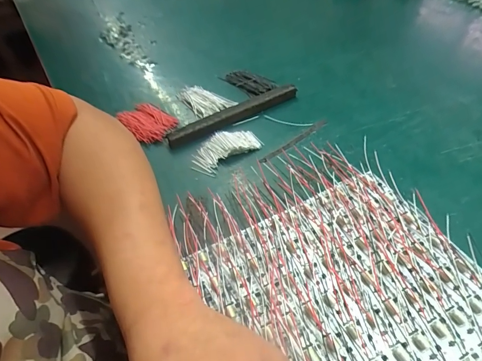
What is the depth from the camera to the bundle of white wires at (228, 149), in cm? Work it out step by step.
Edges: (192, 168), (252, 132)
Real span across the line of sight ≈ 10.2 cm
Span in pixels = √((252 − 192)² + (168 − 132)²) = 70 px
Focal length ≈ 320 px
Depth = focal length × real span / span in pixels = 320 × 10.2 / 70 = 46.6 cm
